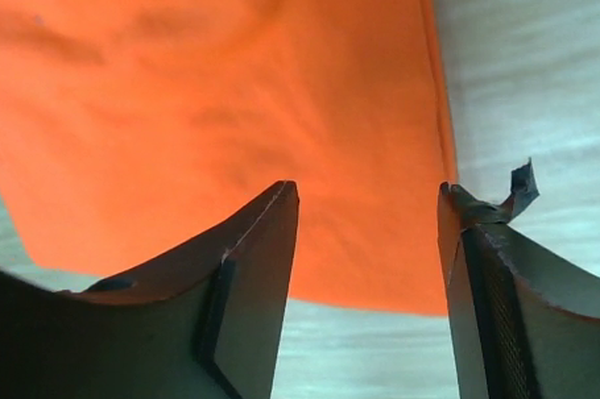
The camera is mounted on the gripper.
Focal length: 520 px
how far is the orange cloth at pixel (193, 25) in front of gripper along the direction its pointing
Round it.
About 5 centimetres.
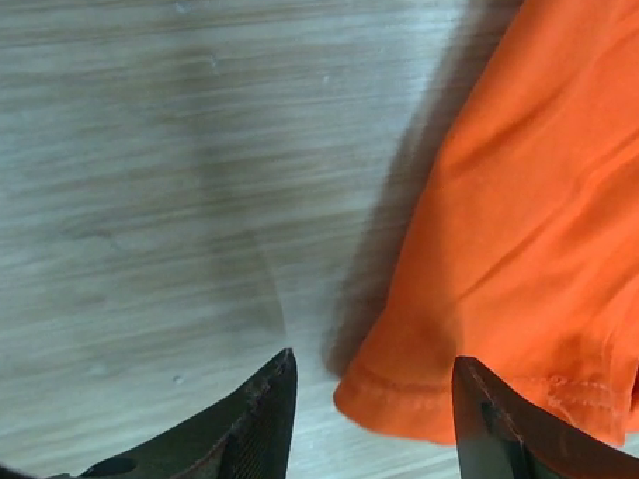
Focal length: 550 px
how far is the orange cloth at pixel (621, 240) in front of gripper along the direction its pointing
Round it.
About 4 centimetres.
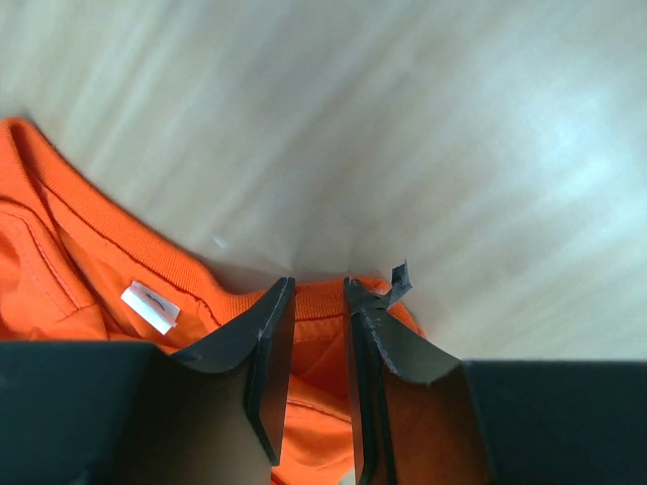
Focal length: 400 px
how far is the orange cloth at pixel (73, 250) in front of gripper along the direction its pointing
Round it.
About 3 centimetres.
